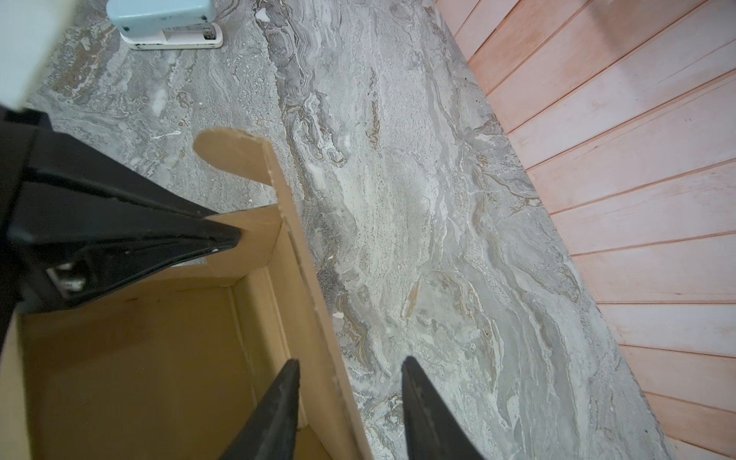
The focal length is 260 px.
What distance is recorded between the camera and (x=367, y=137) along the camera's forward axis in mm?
360

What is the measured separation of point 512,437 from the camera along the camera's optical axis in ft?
1.04

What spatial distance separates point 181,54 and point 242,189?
7.04 inches

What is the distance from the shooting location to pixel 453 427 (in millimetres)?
63

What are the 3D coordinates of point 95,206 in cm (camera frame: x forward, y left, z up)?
(8.8, 8.8, 0.7)

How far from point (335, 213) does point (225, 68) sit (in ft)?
0.73

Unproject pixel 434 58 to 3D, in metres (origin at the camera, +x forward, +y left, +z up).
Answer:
(0.430, -0.136, 0.263)

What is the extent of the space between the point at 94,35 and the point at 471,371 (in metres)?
0.58

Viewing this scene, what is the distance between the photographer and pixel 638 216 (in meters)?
0.34

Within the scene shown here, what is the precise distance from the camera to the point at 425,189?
1.200 ft

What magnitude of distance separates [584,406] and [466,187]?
32.5 centimetres

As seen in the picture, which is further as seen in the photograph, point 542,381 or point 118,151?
point 542,381

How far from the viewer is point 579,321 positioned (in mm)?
386

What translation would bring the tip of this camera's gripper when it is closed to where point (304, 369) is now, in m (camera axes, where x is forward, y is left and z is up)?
(0.070, 0.032, -0.035)

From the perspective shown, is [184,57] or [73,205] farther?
[184,57]

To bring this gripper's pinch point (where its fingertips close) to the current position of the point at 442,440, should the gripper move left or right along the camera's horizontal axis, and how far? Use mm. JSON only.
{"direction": "right", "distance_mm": 20}

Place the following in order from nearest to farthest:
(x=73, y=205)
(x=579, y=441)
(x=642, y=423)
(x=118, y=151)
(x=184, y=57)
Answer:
(x=73, y=205)
(x=118, y=151)
(x=184, y=57)
(x=579, y=441)
(x=642, y=423)

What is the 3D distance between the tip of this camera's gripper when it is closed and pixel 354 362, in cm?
21.4

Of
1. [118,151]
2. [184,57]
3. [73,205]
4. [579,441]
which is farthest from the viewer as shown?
[579,441]

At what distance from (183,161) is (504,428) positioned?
48.4 centimetres

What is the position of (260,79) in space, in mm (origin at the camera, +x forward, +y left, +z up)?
(336, 122, 179)

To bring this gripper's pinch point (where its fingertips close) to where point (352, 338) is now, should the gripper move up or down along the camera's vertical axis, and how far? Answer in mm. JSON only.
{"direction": "down", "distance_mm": 68}

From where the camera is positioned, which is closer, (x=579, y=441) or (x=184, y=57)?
(x=184, y=57)

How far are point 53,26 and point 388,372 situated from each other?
0.52 metres

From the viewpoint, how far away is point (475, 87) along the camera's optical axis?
17.34 inches

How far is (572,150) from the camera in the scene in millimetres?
385

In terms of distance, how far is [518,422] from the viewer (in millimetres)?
324
